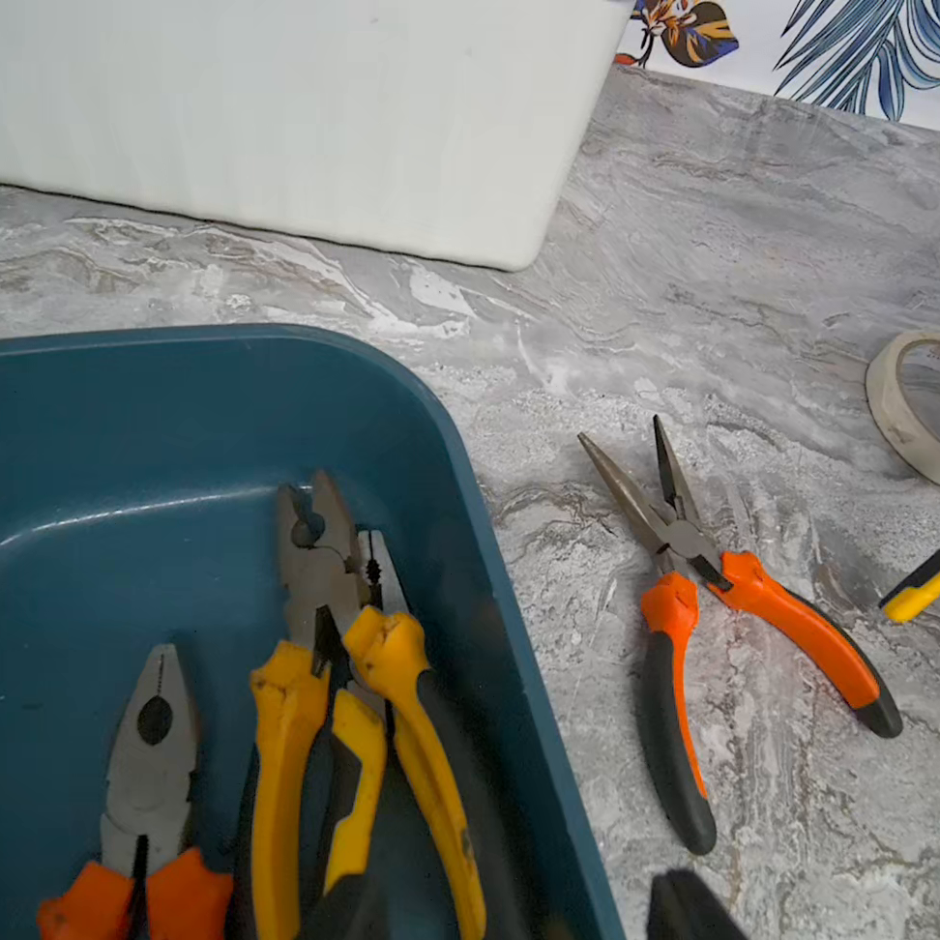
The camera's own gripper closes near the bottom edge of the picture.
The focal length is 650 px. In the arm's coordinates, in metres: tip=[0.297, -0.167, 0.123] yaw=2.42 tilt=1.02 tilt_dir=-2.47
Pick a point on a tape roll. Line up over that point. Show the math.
Tape roll: at (923, 352)
Going straight down, the gripper lands at: (417, 934)
Offset right in the image: about 0.264 m
Offset up in the image: about 0.269 m
Image right, in the arm's axes = (cos(yaw), sin(yaw)) = (cos(2.42), sin(2.42)) = (-0.751, 0.661)
Image up, in the arm's axes = (-sin(yaw), cos(yaw)) = (-0.661, -0.751)
Move = offset right * image right + offset up * image up = 0.264 * (-0.751, 0.661) + 0.269 * (-0.661, -0.751) = (-0.376, -0.028) m
Target = tip + move = (0.297, -0.167) + (-0.376, -0.028) = (-0.079, -0.195) m
Distance to move = sqrt((-0.376)^2 + (-0.028)^2) = 0.377 m
Lined up already (within 0.02 m)? 0.377 >= 0.02, so no
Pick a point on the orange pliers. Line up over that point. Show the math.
Orange pliers: at (671, 534)
Going straight down, the gripper lands at: (417, 934)
Offset right in the image: about 0.091 m
Offset up in the image: about 0.132 m
Image right, in the arm's axes = (cos(yaw), sin(yaw)) = (cos(2.42), sin(2.42)) = (-0.751, 0.661)
Image up, in the arm's axes = (-sin(yaw), cos(yaw)) = (-0.661, -0.751)
Move = offset right * image right + offset up * image up = 0.091 * (-0.751, 0.661) + 0.132 * (-0.661, -0.751) = (-0.156, -0.039) m
Target = tip + move = (0.297, -0.167) + (-0.156, -0.039) = (0.141, -0.206) m
Distance to move = sqrt((-0.156)^2 + (-0.039)^2) = 0.161 m
Lined up already (within 0.02 m)? 0.161 >= 0.02, so no
